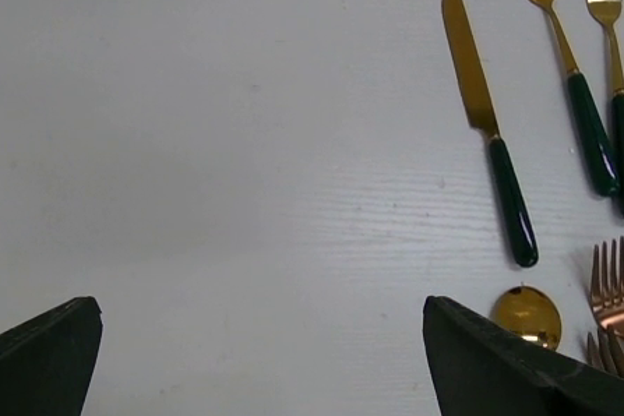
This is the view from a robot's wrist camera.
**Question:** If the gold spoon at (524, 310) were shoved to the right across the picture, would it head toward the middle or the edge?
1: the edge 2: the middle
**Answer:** 1

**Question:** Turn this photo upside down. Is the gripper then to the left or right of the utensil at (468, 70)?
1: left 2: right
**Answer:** 2

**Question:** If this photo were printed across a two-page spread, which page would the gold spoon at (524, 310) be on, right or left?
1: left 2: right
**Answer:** 2

